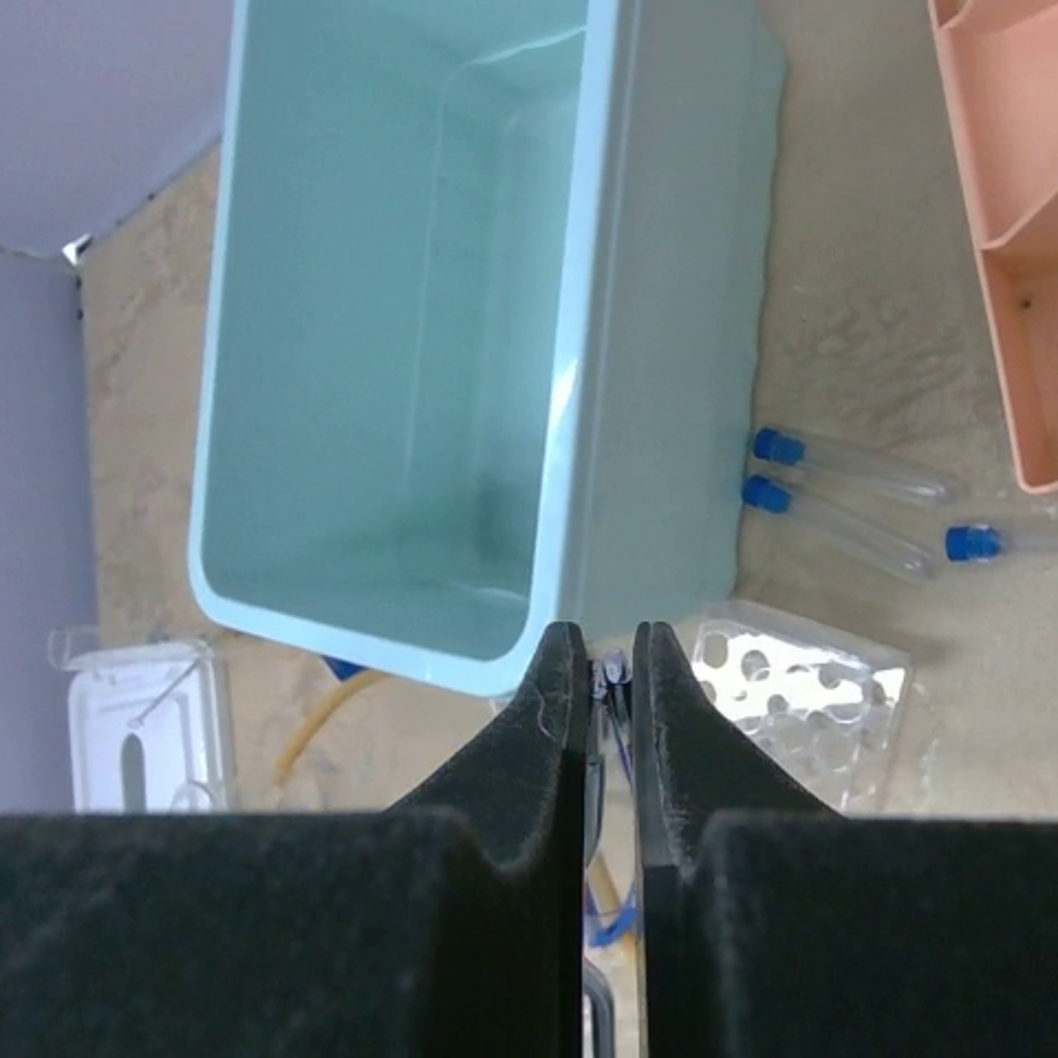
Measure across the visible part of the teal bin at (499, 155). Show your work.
True span ~ 23.1 cm
Edge pixels: (211, 311), (755, 359)
Span in pixels = sqrt((755 - 211)**2 + (359 - 311)**2) = 546 px
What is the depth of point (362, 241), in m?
0.446
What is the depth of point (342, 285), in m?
0.441
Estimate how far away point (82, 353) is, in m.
0.812
